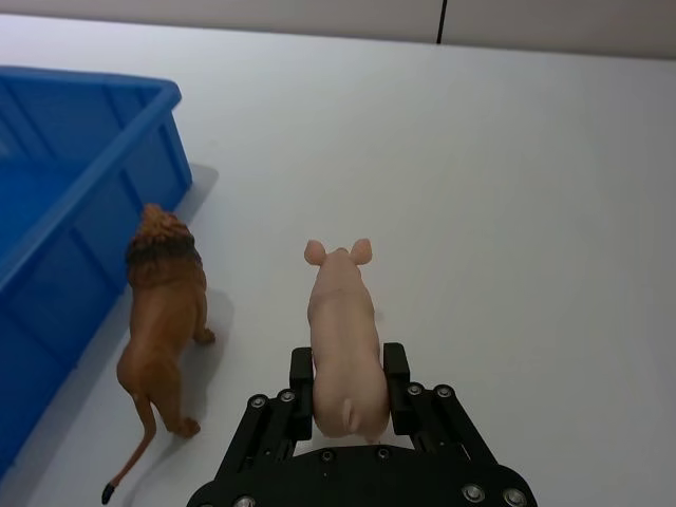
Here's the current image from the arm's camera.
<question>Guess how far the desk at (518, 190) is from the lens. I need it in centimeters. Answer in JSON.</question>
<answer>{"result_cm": 29.3}</answer>
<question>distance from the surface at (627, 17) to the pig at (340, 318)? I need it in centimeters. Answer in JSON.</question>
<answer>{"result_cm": 44.2}</answer>
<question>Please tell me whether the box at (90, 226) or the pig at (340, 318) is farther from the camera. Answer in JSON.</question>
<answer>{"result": "box"}</answer>
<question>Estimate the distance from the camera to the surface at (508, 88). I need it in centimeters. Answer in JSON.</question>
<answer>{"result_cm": 37.4}</answer>
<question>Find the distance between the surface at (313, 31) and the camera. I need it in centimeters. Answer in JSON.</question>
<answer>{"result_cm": 46.9}</answer>
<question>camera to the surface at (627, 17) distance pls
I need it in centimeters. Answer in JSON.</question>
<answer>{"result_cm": 39.7}</answer>
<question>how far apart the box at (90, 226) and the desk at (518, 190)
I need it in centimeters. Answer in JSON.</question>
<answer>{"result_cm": 26.8}</answer>
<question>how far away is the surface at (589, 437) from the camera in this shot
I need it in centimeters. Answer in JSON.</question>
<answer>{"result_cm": 18.8}</answer>
